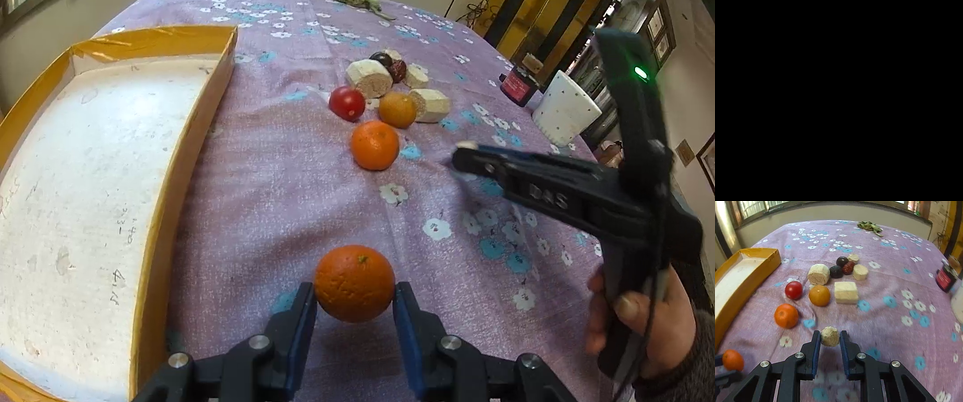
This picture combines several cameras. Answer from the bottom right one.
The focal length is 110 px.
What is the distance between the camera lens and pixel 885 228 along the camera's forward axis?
43.7 centimetres

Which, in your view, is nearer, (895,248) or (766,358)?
(766,358)

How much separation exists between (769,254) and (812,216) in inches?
43.03

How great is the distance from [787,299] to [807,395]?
152mm

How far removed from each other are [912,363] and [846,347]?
11.4 centimetres

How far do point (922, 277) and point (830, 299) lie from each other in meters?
0.236

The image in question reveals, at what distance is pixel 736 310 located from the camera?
15.8cm

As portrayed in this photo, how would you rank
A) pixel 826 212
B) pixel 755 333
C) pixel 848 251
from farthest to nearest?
pixel 826 212 > pixel 848 251 > pixel 755 333

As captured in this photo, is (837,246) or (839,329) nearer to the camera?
(839,329)

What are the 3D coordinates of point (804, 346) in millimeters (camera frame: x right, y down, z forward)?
(-30, 39, 89)

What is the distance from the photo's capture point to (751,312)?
166 mm

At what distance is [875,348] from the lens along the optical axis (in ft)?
0.443

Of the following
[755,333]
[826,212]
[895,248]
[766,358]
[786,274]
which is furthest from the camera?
[826,212]

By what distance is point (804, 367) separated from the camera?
0.066 metres

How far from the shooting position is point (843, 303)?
0.171m

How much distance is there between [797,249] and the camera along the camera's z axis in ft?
0.980

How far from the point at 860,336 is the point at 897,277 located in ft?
0.511

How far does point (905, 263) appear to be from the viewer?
0.839 feet

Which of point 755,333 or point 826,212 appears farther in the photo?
point 826,212

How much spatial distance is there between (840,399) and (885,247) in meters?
0.374

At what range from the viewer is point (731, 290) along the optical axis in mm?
201

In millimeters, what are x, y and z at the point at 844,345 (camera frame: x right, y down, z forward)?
(5, 38, 93)

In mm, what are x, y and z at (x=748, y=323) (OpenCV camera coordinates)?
(-160, 38, 152)
